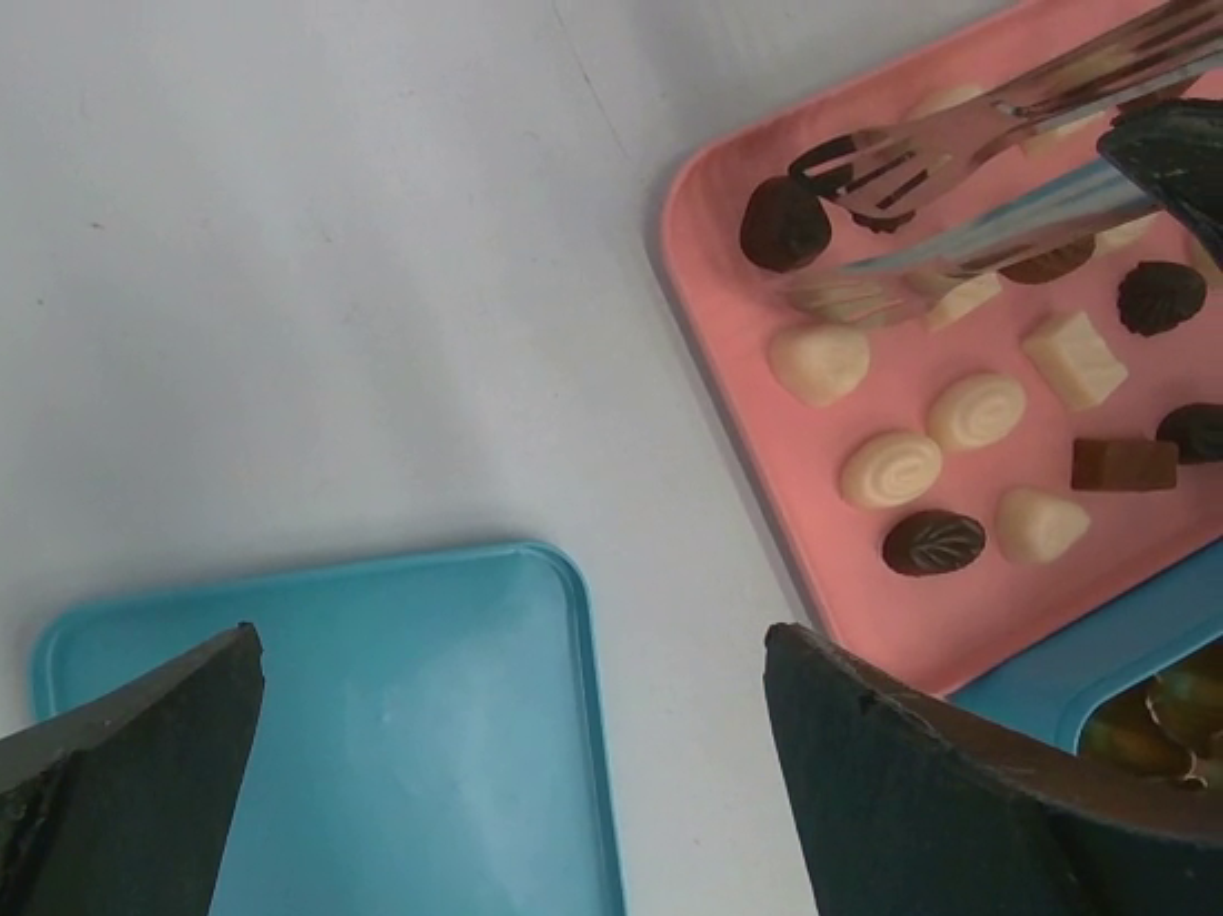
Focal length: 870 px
Left or right: which way does the teal lid at <401, 757> travel to reach the dark chocolate at <783, 223> in this shot?
[a] left
[b] right
b
Which 3D move takes the pink tray at <712, 290> to the teal lid at <401, 757>, stated as camera left/right, up/down and forward/back distances?
[a] left: 0.111 m, up: 0.167 m, back: 0.006 m
[b] right: 0.111 m, down: 0.167 m, back: 0.006 m
[c] left: 0.111 m, down: 0.167 m, back: 0.006 m
[d] right: 0.111 m, up: 0.167 m, back: 0.006 m
c
Can you confirm whether the dark chocolate at <783, 223> is wider than 0.018 m?
[a] No
[b] Yes
b
In image coordinates, must the dark chocolate at <783, 223> move up or down to reach the teal lid at <401, 757>?
[a] up
[b] down
b
